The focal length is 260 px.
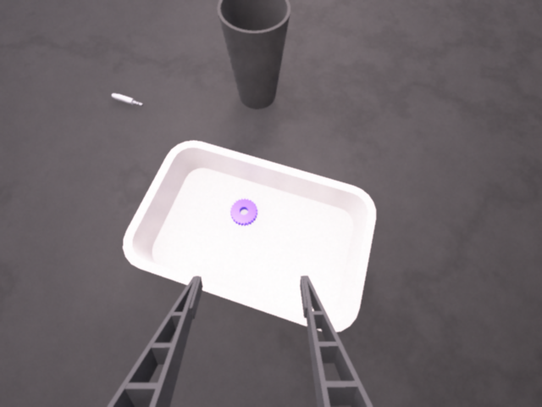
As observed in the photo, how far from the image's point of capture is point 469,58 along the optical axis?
1.299 feet

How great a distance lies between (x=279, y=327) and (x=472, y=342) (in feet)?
0.620

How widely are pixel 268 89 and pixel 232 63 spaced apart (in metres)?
0.051

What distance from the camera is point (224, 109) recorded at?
353mm

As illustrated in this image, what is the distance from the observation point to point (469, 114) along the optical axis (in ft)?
1.175

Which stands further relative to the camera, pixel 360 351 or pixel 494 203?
pixel 494 203

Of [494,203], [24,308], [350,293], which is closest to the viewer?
[350,293]

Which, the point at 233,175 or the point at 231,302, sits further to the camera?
the point at 233,175

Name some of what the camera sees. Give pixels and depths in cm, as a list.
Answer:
- tray (262, 250): 28.2 cm
- gear (240, 207): 28.9 cm
- plug (125, 99): 34.6 cm
- cup (255, 47): 25.8 cm

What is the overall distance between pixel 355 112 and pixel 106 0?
1.452ft

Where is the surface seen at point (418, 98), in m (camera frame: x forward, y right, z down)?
(0.366, 0.207, -0.146)

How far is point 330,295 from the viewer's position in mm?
267

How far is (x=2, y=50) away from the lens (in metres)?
0.384

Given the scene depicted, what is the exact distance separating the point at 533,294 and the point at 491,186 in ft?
0.410

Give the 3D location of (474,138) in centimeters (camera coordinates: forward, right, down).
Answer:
(34.4, 26.8, -8.5)

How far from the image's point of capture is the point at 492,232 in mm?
298

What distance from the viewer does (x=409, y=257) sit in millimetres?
286

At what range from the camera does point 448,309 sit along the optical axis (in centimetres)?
26.7
